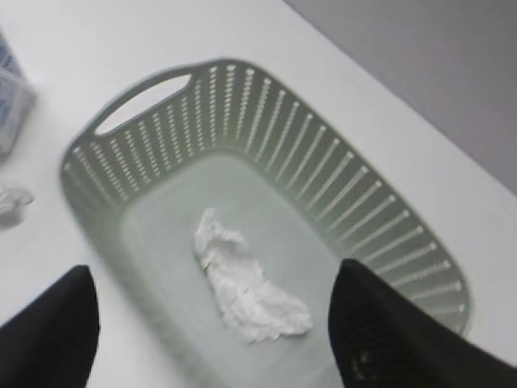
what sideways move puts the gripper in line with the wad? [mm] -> 19 right
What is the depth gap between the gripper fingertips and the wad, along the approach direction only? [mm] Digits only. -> 147
